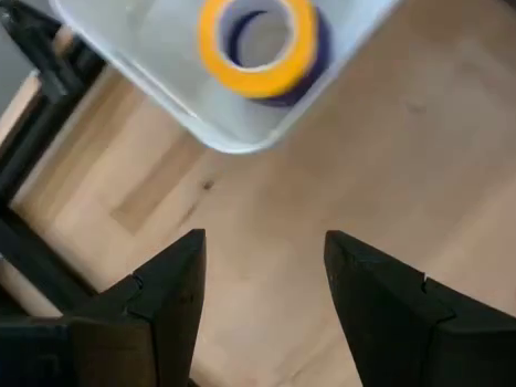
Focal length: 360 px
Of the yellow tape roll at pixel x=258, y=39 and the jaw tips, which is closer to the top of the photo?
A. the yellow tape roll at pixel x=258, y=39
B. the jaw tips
A.
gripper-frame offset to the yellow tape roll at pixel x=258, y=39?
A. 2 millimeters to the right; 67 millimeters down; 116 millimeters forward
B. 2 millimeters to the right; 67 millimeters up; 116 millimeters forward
B.
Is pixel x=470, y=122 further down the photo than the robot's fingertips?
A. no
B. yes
A.
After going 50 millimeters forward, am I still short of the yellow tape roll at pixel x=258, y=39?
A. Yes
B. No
A.
